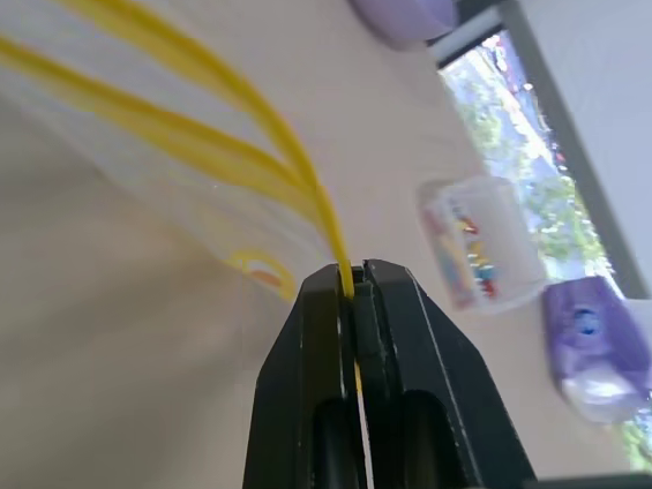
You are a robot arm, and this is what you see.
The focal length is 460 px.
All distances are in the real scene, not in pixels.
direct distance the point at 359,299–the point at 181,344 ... 3.1 inches
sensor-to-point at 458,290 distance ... 10.8 inches
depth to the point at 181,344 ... 5.4 inches
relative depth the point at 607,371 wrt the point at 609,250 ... -14.1 inches
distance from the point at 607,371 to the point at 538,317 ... 2.2 inches
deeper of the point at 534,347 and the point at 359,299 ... The point at 534,347
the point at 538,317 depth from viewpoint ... 14.1 inches
